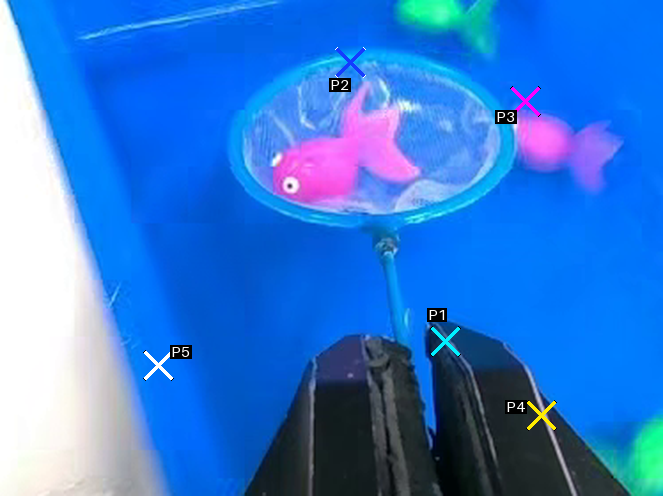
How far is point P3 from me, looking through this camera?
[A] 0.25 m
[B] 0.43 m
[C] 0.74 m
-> A
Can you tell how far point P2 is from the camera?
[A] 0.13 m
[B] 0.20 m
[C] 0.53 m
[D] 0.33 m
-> B
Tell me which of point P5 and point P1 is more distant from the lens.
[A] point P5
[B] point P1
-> A
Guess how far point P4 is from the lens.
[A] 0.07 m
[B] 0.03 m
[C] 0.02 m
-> A
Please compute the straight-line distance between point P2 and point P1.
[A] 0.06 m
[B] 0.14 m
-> B
